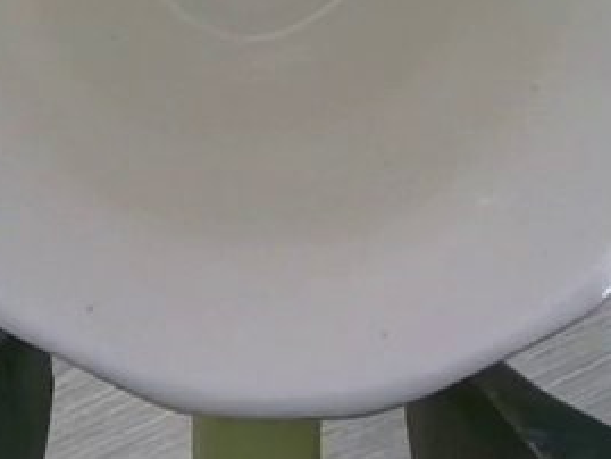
Could you estimate how far the surface at x=419, y=335 is from the camera? In centimetres, please.
around 9.2 cm
Work out how far the surface at x=603, y=182 is from the camera's viewpoint. In centimetres, please.
around 9.0 cm
From where this photo was taken, how far away is the surface at x=323, y=364? In centimetres, please.
around 9.1 cm
Please tell me the depth of the surface at x=71, y=355 as seen from the camera. In centimetres, please.
around 9.0 cm
what is distance of the surface at x=26, y=53 to the camera
In centimetres, please.
around 10.5 cm
What's the range from the camera to the surface at x=437, y=160? In centimetres, please.
around 10.1 cm
